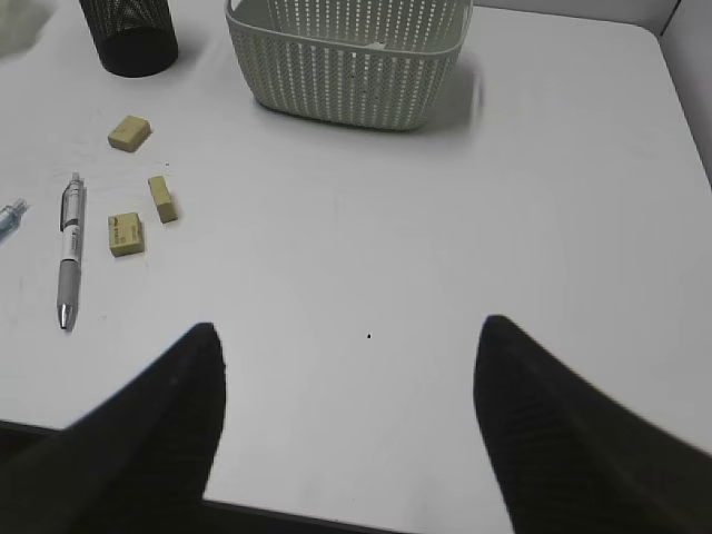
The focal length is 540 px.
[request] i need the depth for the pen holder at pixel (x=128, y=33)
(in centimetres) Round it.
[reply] Approx. 51 cm
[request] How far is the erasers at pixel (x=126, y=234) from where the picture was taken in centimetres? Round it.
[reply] Approx. 41 cm
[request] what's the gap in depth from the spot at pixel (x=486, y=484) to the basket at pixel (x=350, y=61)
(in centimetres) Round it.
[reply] Approx. 12 cm
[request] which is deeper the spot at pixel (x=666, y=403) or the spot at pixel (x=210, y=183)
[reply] The spot at pixel (x=210, y=183)
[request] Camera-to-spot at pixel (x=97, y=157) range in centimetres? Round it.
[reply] Approx. 47 cm
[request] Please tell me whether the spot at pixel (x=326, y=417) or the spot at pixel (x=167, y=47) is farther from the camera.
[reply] The spot at pixel (x=167, y=47)
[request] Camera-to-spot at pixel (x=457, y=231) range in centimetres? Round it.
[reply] Approx. 44 cm
